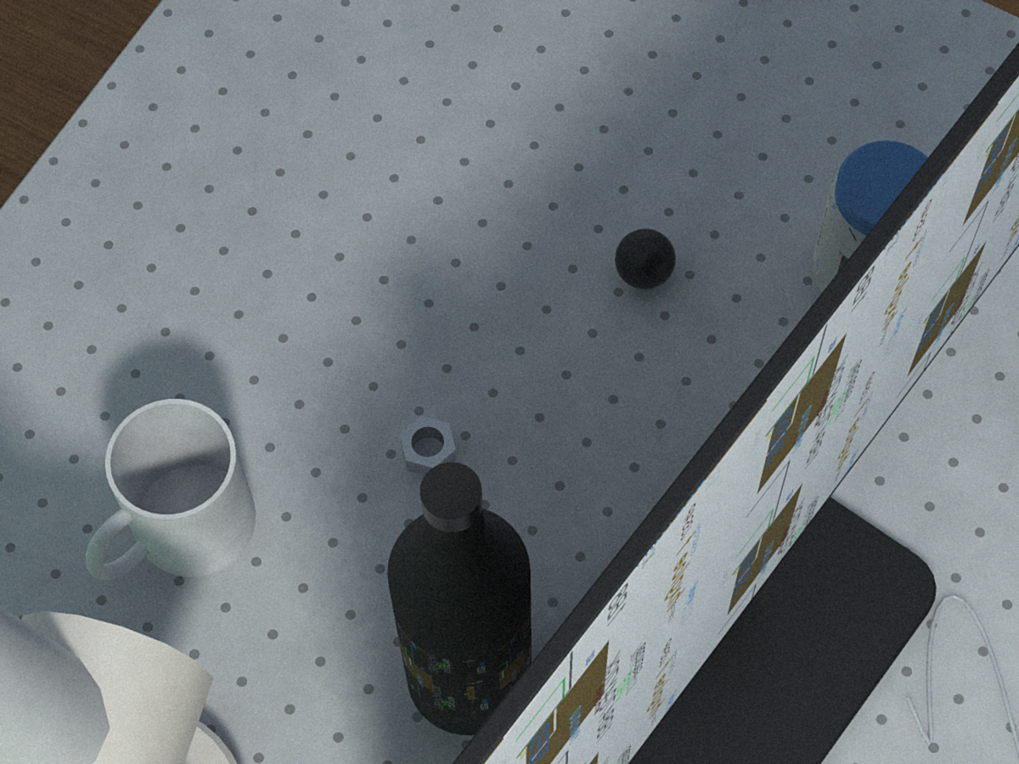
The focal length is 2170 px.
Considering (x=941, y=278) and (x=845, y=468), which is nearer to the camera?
(x=941, y=278)

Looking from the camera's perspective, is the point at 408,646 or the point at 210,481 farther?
the point at 210,481

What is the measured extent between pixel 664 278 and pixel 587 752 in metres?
0.437

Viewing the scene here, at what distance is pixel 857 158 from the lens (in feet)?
4.375

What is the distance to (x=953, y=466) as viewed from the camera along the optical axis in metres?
1.373

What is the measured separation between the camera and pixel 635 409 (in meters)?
1.392

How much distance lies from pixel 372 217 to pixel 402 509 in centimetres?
21.1

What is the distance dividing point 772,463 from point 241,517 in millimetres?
422

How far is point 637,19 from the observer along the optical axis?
1516 millimetres

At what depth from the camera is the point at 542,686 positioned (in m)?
0.852

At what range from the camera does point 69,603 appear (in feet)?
4.404

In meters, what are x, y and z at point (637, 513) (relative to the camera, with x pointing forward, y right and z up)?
(1.362, 0.080, -0.082)

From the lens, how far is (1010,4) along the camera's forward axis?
8.678ft

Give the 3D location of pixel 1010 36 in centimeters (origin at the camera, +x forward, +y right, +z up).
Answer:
(150.7, 34.8, 24.0)

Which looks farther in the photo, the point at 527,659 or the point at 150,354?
the point at 150,354

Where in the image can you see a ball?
(644, 259)

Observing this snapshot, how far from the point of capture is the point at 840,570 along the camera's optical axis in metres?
1.334

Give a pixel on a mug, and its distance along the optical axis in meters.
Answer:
[173, 479], 1.372 meters

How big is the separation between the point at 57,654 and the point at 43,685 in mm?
28
